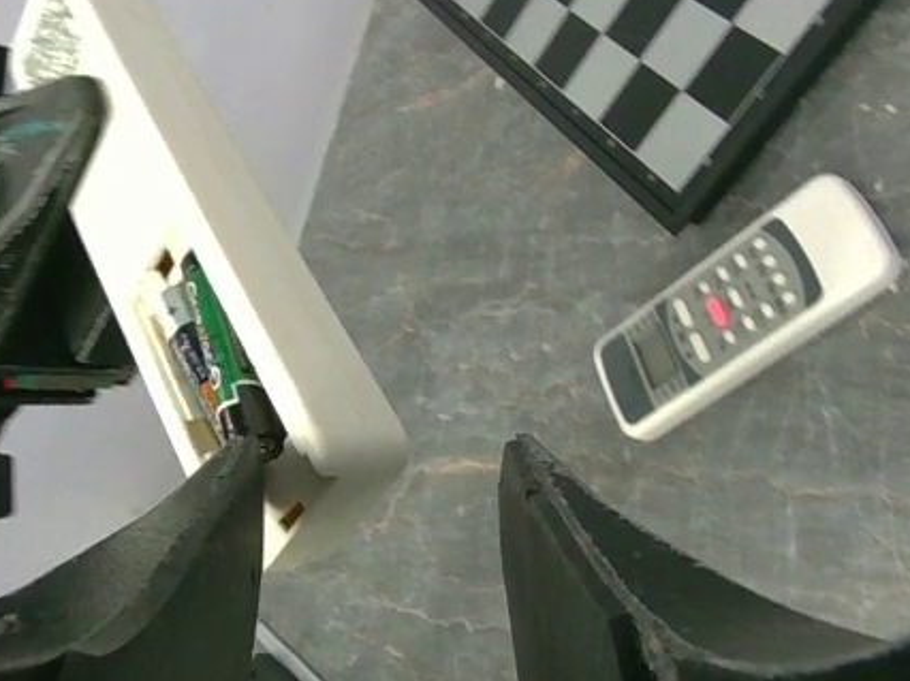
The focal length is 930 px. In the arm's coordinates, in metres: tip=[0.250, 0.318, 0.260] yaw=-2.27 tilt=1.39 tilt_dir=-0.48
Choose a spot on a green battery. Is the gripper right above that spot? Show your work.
Green battery: pixel (242, 398)
Where the gripper would land: (382, 452)
Error right in the image ≈ -0.015 m
Error up in the image ≈ 0.010 m
Image right, in the arm's axes = (cos(yaw), sin(yaw)) = (cos(-2.27), sin(-2.27)) = (-0.644, -0.765)
Image up, in the arm's axes = (-sin(yaw), cos(yaw)) = (0.765, -0.644)
Move = error right × image right + error up × image up = -0.015 × (-0.644, -0.765) + 0.010 × (0.765, -0.644) = (0.017, 0.005) m
Target = tip + move = (0.250, 0.318) + (0.017, 0.005) = (0.267, 0.323) m
Distance to move = √(0.017² + 0.005²) = 0.018 m
Lined up (within 0.02 m)? 0.018 < 0.02, so yes
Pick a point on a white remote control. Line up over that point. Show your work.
White remote control: pixel (808, 261)
Where the gripper would land: (382, 452)
Error right in the image ≈ -0.028 m (as if seen from straight overhead; perspective puts the point's pixel right of the landing spot)
Error up in the image ≈ 0.129 m
Image right, in the arm's axes = (cos(yaw), sin(yaw)) = (cos(-2.27), sin(-2.27)) = (-0.644, -0.765)
Image up, in the arm's axes = (-sin(yaw), cos(yaw)) = (0.765, -0.644)
Move = error right × image right + error up × image up = -0.028 × (-0.644, -0.765) + 0.129 × (0.765, -0.644) = (0.117, -0.062) m
Target = tip + move = (0.250, 0.318) + (0.117, -0.062) = (0.367, 0.256) m
Distance to move = √(0.117² + (-0.062)²) = 0.132 m
Already lined up (within 0.02 m)? 0.132 ≥ 0.02, so no
